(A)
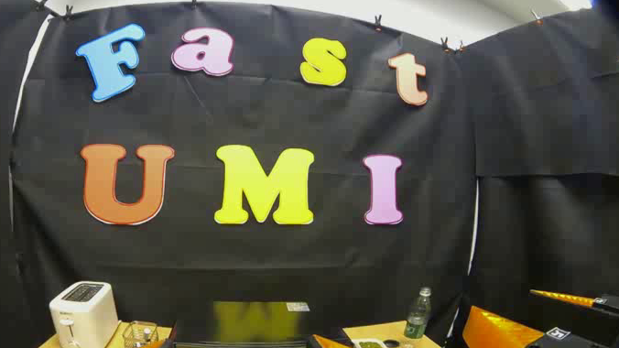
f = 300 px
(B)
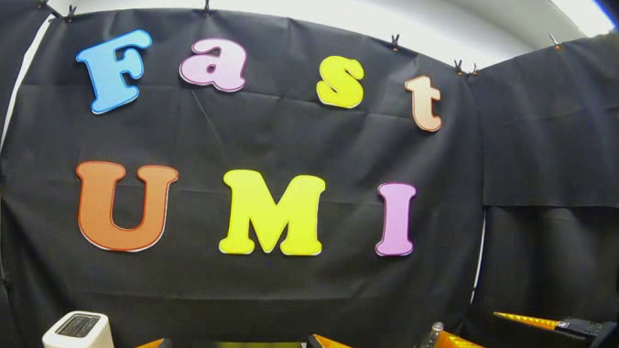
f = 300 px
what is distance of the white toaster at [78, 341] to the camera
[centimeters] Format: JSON {"result_cm": 36.8}
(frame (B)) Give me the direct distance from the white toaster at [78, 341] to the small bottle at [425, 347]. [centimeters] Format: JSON {"result_cm": 84.1}
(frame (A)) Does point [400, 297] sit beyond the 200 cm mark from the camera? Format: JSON {"result": false}
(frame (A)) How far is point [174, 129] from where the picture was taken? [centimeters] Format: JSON {"result_cm": 91.4}
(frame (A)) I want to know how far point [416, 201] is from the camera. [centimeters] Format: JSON {"result_cm": 106.6}
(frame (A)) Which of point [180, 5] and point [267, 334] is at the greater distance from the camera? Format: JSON {"result": "point [180, 5]"}
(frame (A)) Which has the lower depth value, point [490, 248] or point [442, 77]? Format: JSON {"result": "point [490, 248]"}
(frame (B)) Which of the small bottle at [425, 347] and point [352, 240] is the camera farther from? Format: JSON {"result": "point [352, 240]"}
